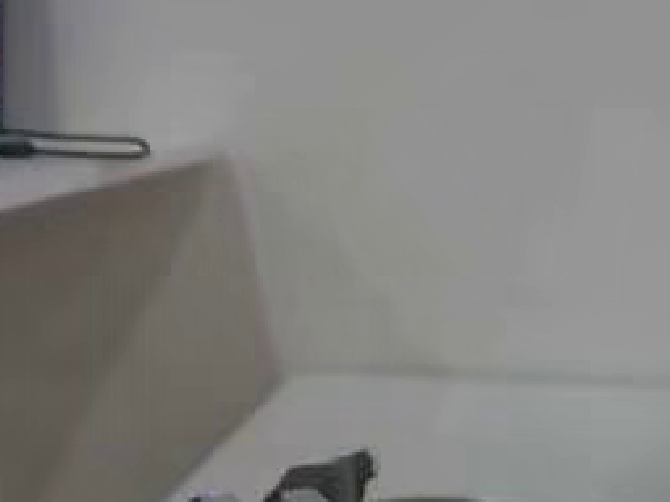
Input: Compute the depth of the point at (172, 361) in camera coordinates. (in millimeters)
Output: The point at (172, 361) sits about 845 mm away.
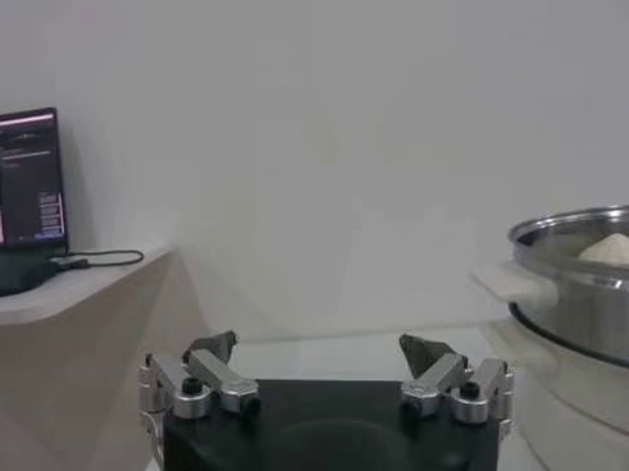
Input: Compute the depth of the point at (40, 23) in camera coordinates. (in millimeters)
Output: The point at (40, 23) sits about 718 mm away.
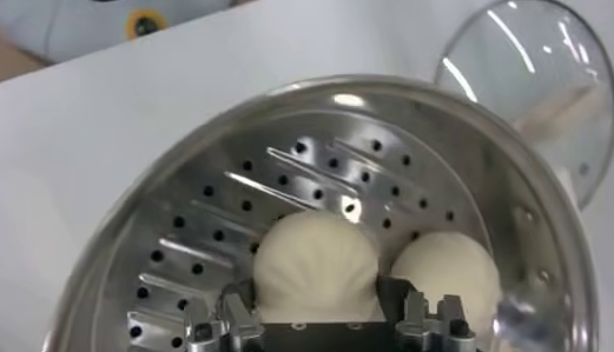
Input: Compute the depth of the perforated floor at (191, 245) in camera coordinates. (in millimeters)
Output: The perforated floor at (191, 245) sits about 226 mm away.
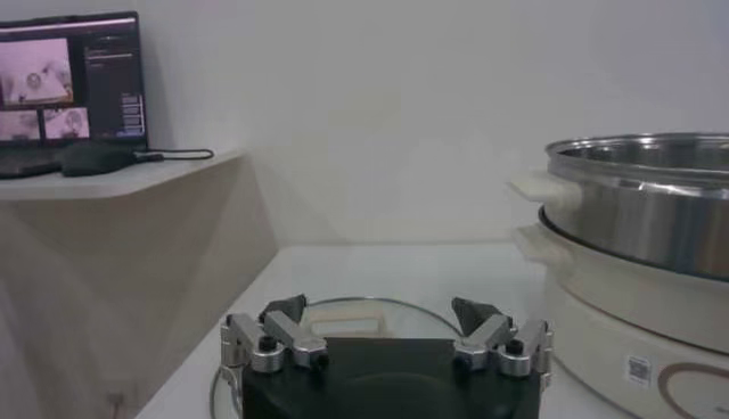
Input: Compute the depth of the point at (563, 91) in camera coordinates. (in millimeters)
Output: The point at (563, 91) sits about 662 mm away.
